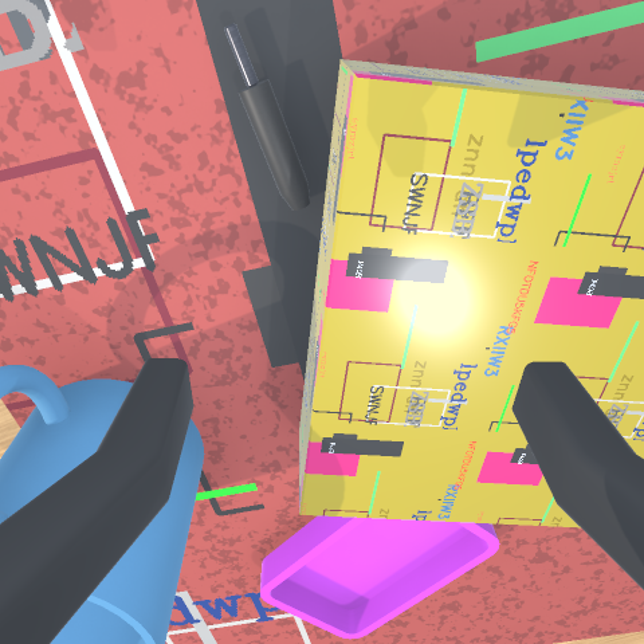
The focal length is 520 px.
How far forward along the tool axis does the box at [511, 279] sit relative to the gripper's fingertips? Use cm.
5.9 cm
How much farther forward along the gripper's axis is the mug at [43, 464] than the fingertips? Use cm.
5.0 cm
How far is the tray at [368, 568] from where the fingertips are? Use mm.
235 mm
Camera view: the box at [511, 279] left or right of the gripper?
right
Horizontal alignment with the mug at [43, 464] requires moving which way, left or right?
left
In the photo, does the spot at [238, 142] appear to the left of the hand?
yes
